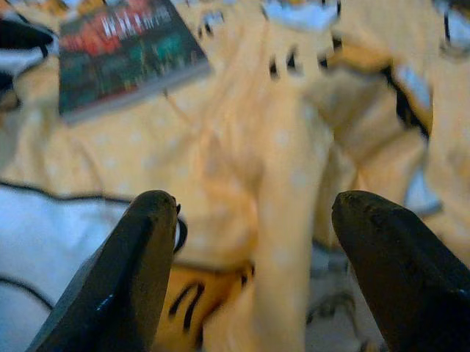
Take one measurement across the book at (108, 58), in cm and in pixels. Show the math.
Real size ≈ 14.0 cm
Edges: (60, 77), (187, 28)
Apparent size = √((187 − 60)² + (77 − 28)²) = 136 px
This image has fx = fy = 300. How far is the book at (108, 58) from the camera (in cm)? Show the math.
Depth = focal length × real size ÷ apparent size = 300 × 14.0 ÷ 136 = 30.9 cm
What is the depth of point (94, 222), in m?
0.233
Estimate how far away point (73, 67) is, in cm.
31.1
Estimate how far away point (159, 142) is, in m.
0.250
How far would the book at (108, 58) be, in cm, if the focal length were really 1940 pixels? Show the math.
Depth = focal length × real size ÷ apparent size = 1940 × 14.0 ÷ 136 = 199.7 cm
